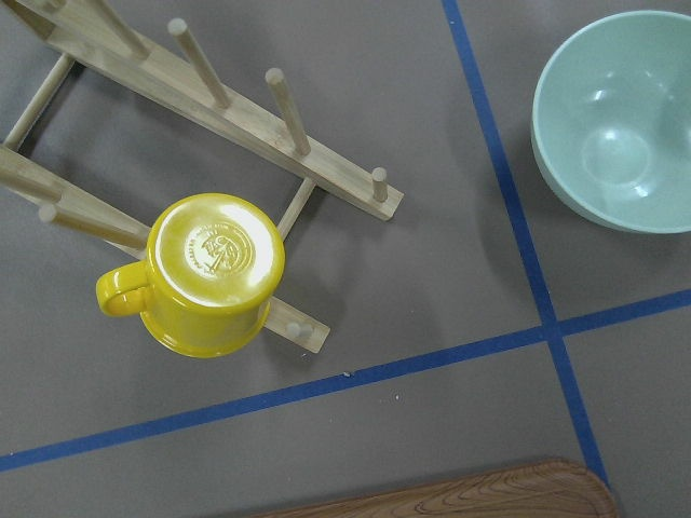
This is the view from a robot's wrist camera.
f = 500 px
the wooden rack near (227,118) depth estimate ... 31.2 centimeters
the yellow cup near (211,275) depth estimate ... 23.4 centimeters
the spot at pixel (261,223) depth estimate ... 25.3 centimeters
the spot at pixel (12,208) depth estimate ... 36.6 centimeters
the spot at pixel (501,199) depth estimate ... 33.7 centimeters
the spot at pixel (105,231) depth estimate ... 25.9 centimeters
